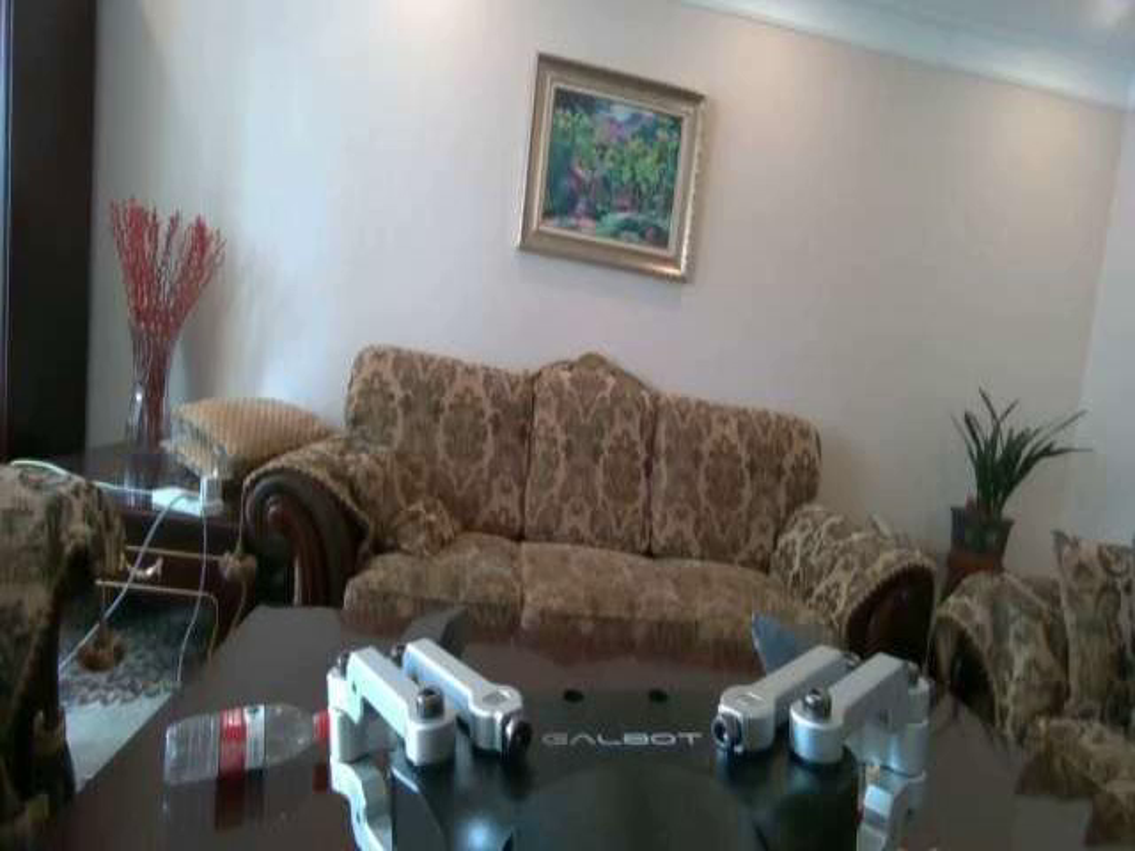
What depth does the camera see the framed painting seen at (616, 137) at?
Roughly 262.9 centimetres
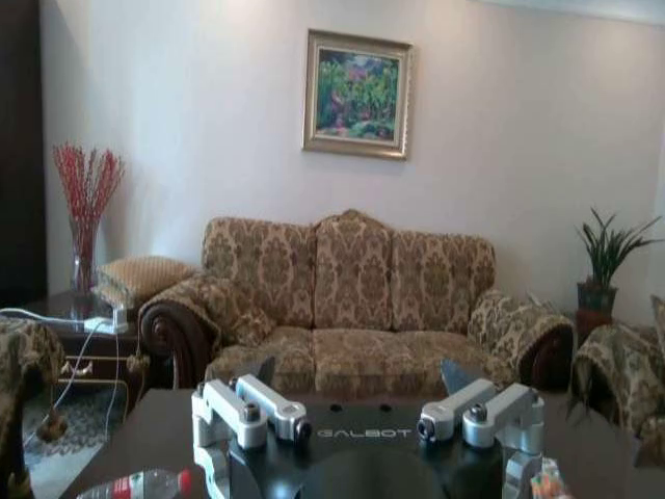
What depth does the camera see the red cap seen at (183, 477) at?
Roughly 75.9 centimetres
